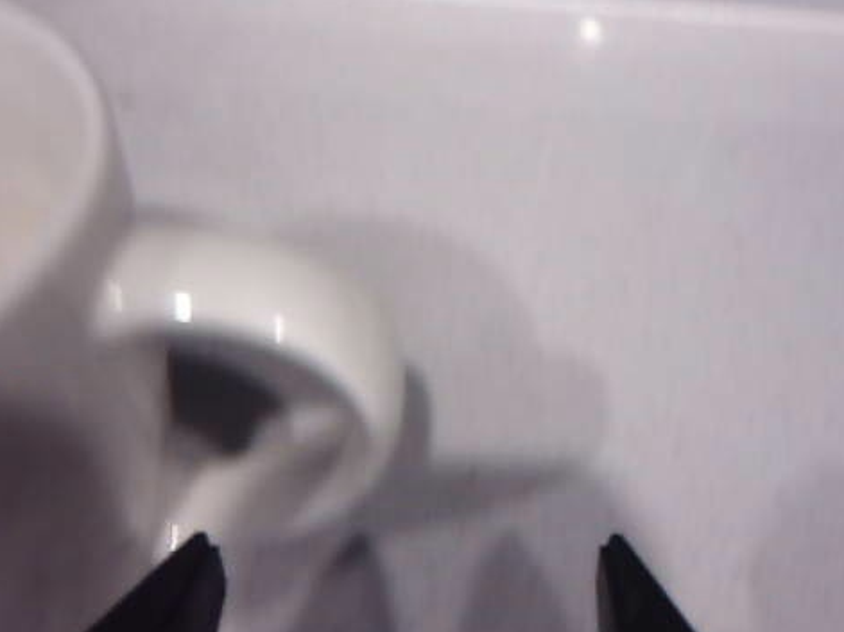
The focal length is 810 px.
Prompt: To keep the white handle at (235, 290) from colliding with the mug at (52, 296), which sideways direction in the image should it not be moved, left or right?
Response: Left.

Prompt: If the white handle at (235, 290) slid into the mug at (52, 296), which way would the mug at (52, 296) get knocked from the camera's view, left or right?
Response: Left.

